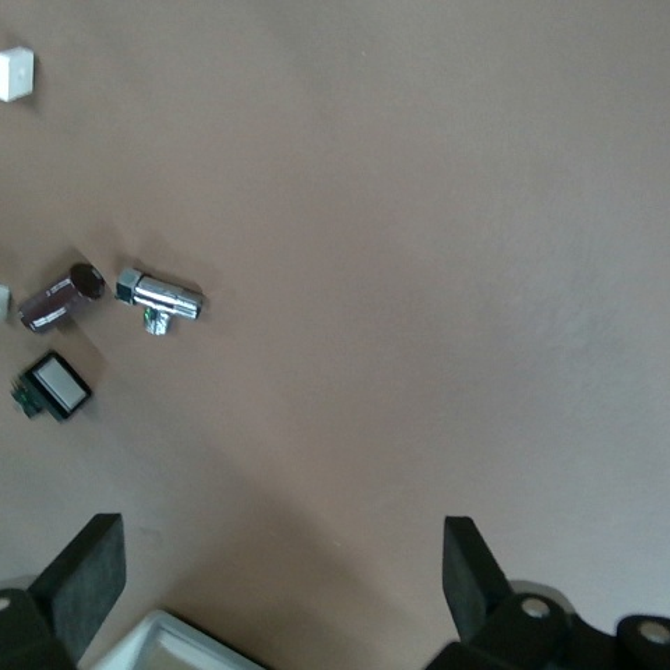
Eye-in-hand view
Question: Which way, and how far, should the hand shift sideways to be centered on the white curved clip? A rough figure will do. Say it as you would aloud.
Answer: Seven inches to the left.

Question: Ignoring left-right and up-down, how far ahead of the fingers along the approach axis is the white curved clip? A rough figure will do. Say it as you would aloud.
Answer: Seven inches.

Question: which way in the cam pic up or down so the jaws face the white curved clip
Answer: Up.

